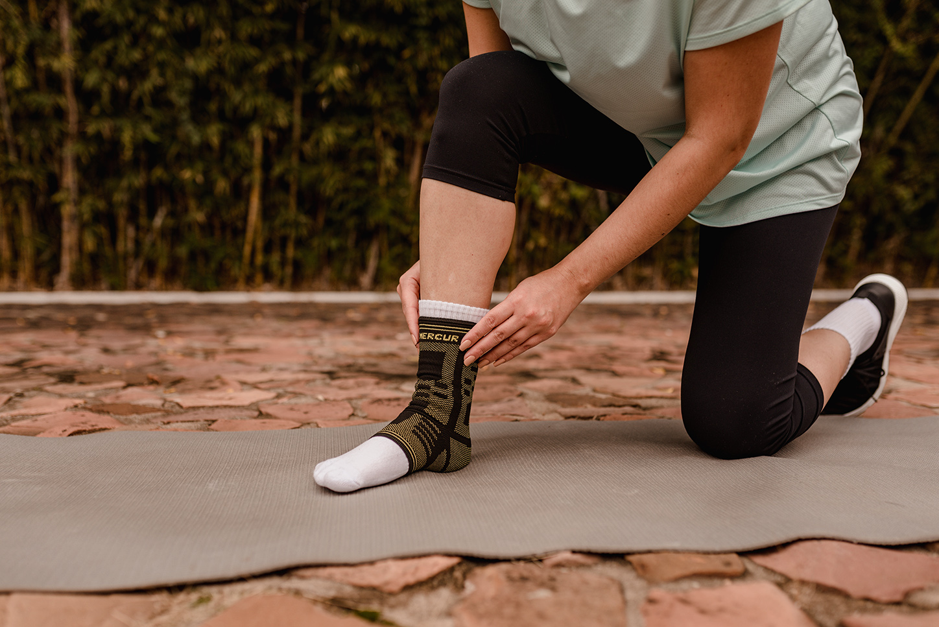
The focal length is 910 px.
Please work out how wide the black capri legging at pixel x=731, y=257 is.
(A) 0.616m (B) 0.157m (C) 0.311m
(C)
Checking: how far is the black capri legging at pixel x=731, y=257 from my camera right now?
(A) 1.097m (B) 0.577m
(A)
